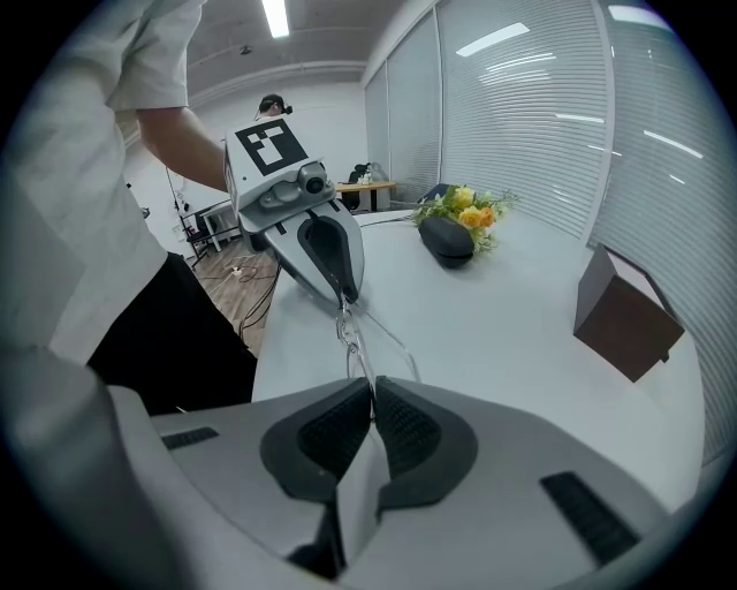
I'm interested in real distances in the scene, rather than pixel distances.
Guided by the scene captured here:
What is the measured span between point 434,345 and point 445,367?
2.7 cm

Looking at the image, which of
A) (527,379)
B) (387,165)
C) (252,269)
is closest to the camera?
(527,379)

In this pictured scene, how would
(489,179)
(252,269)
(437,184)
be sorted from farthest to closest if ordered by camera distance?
(252,269) → (437,184) → (489,179)

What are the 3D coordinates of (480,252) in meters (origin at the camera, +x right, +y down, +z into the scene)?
(0.228, -0.089, 0.333)

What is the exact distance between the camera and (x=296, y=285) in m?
0.268

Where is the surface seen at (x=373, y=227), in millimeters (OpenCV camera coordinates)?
(-1, -191, 478)

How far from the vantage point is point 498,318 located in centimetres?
19.3

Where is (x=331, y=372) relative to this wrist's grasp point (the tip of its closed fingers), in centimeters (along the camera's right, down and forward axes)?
(-3.4, 2.1, 4.7)

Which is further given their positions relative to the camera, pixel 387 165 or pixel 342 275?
pixel 387 165

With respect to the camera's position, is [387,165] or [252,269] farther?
[387,165]

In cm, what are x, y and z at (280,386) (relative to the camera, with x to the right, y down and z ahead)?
(-8.8, 8.6, 14.1)

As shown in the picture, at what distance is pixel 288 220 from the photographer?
153 millimetres

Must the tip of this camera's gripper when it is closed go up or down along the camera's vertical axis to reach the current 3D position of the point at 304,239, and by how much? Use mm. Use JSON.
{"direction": "up", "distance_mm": 107}

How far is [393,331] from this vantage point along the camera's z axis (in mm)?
191

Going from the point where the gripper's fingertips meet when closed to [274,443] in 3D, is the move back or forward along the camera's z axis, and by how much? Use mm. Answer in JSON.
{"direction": "back", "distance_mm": 67}

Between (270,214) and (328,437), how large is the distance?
0.178 meters

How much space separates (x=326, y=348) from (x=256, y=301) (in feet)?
5.240

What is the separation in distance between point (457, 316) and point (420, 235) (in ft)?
0.764

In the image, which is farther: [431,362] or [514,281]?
[514,281]

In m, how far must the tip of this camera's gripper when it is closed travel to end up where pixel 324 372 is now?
0.065

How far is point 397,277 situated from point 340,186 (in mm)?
2104

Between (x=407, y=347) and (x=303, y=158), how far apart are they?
0.214 metres

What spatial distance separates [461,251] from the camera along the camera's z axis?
9.95 inches

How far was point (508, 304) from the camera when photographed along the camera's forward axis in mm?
210

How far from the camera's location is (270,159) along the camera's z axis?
0.115 m

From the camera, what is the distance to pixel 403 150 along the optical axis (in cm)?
161.7

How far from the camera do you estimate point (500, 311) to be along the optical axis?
7.93 inches
